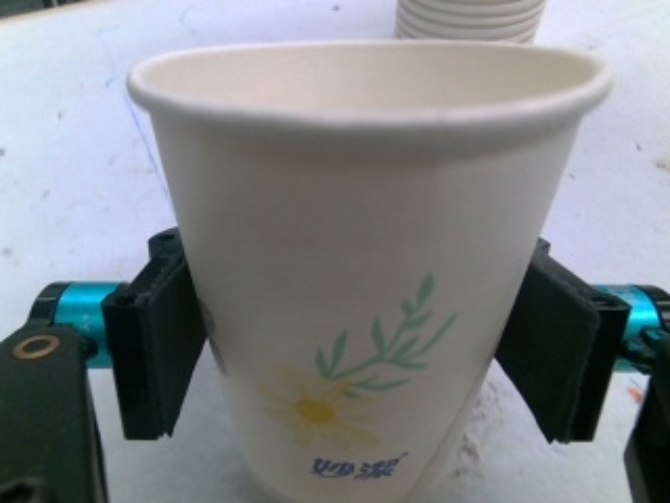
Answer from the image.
The spot at pixel <601, 57> is how far from the camera? Answer in cm.
24.7 cm.
How far off is the spot at pixel <666, 38> from the spot at pixel <120, 66>? Answer in cm.
30.1 cm.
How distant is the spot at pixel <503, 424> from the spot at pixel <601, 57>? Answer in cm.
21.7 cm.
What's the range from the camera to the spot at pixel <120, 66>? Answer in cm.
24.2 cm.
Depth estimate for the spot at pixel <666, 38>, please. Answer in cm.
26.1 cm.
Give an estimate of the distance between the spot at pixel <350, 311> and the spot at pixel <415, 390>. Answer in cm.
2.1 cm.
Quick one: depth of the spot at pixel <415, 390>? Answer in cm.
7.3 cm.
Between the spot at pixel <503, 424> and the spot at pixel <28, 453>, which is further from where the shot was taken?
The spot at pixel <503, 424>.
